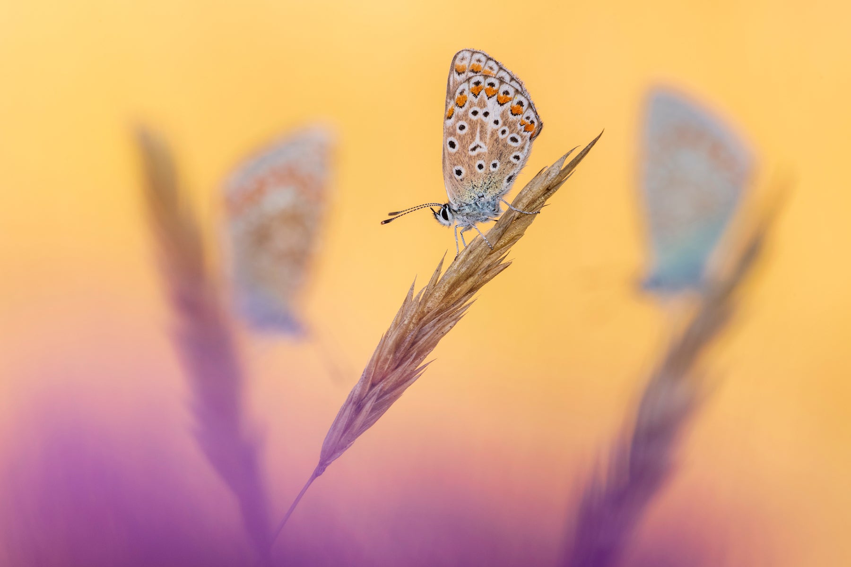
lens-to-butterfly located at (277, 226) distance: 0.048 m.
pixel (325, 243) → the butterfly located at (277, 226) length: 0.005 m.
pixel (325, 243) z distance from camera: 0.052 m.
